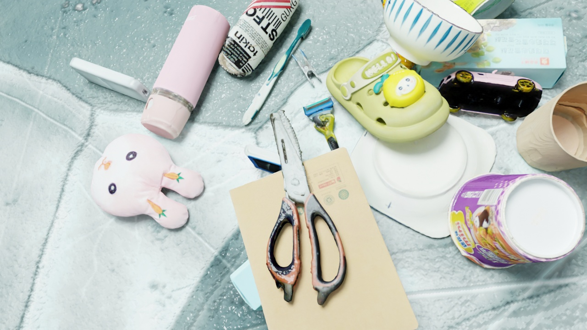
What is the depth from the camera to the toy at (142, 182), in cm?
59.0
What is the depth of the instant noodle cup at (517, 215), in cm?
44.5
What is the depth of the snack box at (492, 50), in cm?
55.0
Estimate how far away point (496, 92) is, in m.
0.510
